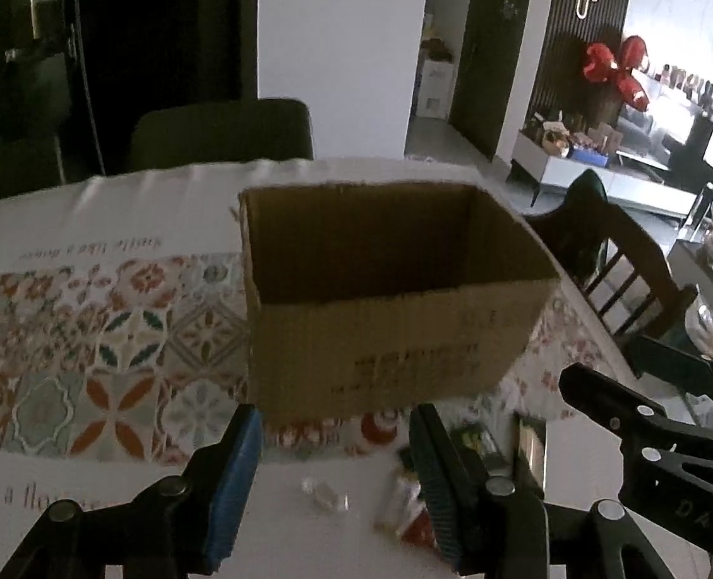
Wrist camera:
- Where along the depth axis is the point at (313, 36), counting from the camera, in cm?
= 115.0
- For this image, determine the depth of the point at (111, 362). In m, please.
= 0.339
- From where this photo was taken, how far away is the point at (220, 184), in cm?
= 62.4
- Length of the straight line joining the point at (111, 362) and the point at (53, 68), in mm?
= 1546
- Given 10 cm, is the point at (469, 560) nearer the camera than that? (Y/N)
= Y.
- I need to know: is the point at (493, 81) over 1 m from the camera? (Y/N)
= Y.
